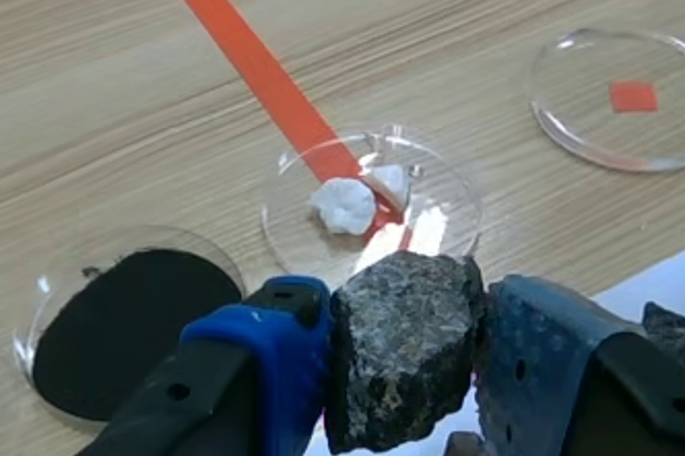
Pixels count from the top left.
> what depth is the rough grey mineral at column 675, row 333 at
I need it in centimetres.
About 27.8 cm.
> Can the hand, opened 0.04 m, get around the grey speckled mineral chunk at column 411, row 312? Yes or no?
Yes
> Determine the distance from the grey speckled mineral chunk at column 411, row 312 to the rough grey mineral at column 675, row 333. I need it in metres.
About 0.175 m, straight-line.
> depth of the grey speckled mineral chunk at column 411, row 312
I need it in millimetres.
The grey speckled mineral chunk at column 411, row 312 sits about 139 mm away.
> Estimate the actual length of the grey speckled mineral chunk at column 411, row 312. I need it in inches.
Somewhere around 1.3 in.
